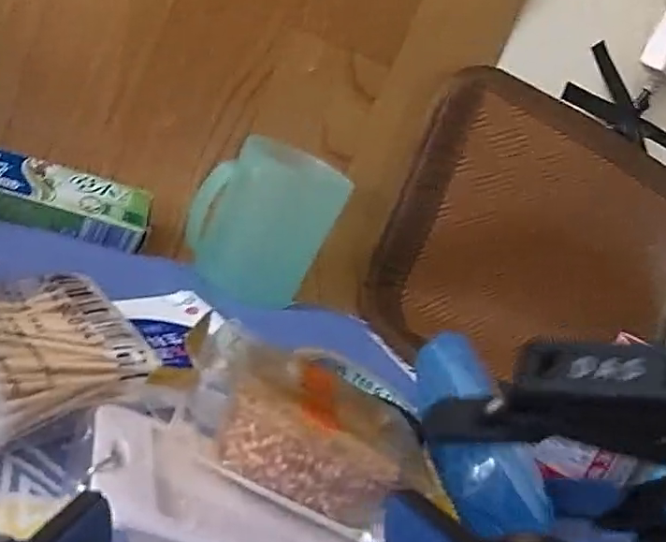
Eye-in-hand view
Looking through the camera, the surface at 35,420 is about 20.0 centimetres away.
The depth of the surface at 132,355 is 22.8 centimetres.
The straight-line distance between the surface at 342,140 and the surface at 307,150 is 3.0 centimetres.
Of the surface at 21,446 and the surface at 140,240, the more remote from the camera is the surface at 140,240.
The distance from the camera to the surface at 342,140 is 56.0 centimetres.
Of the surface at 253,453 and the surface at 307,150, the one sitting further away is the surface at 307,150.
